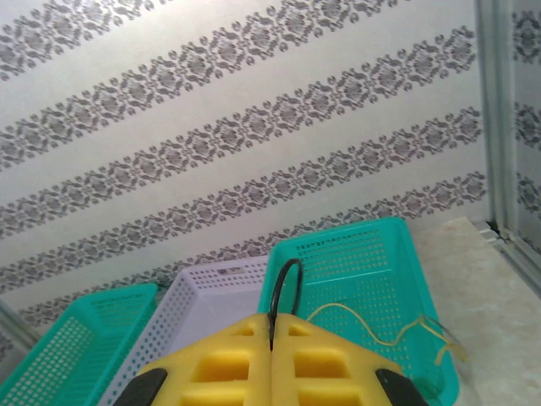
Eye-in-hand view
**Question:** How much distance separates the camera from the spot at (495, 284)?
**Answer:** 54.3 cm

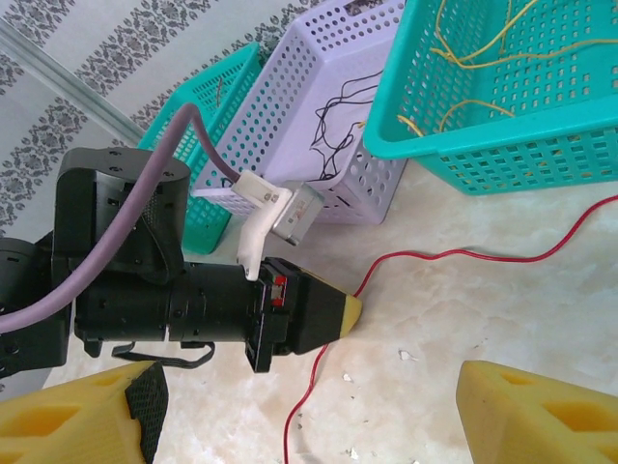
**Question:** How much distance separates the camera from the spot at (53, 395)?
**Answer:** 7.3 cm

